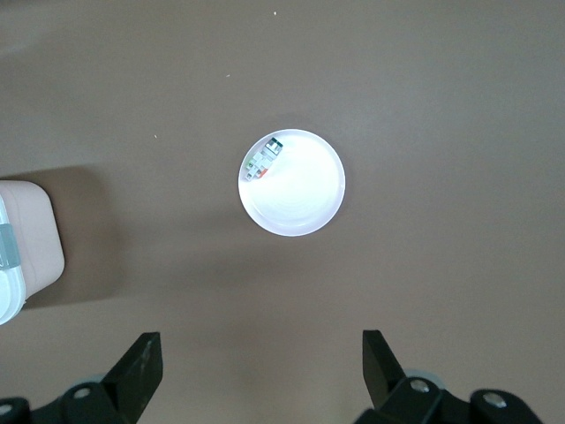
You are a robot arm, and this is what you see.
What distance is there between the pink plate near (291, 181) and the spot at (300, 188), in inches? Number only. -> 0.8
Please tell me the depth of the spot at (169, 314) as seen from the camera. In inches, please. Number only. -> 25.8
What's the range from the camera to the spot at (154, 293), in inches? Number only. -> 25.7
